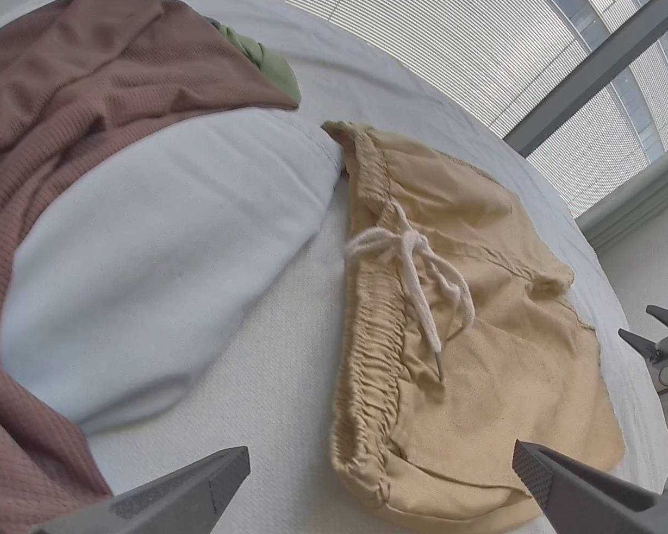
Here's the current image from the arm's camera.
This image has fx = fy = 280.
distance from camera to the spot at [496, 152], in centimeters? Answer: ~75.4 centimeters.
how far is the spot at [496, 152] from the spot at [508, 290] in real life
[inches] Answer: ~27.6 inches.
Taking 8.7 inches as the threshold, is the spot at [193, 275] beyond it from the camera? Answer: No.
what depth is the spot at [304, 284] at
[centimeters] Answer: ~17.3 centimeters.
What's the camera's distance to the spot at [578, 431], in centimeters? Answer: ~20.9 centimeters.
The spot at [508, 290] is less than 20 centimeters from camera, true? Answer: No.
